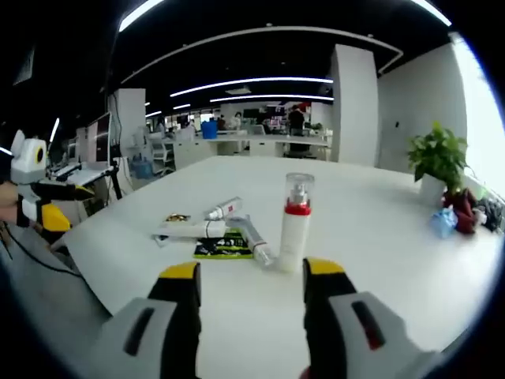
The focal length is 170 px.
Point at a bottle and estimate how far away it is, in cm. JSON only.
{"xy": [297, 208], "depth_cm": 21.3}
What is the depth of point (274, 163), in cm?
100.4
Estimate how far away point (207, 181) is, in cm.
70.5
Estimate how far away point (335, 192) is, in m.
0.57
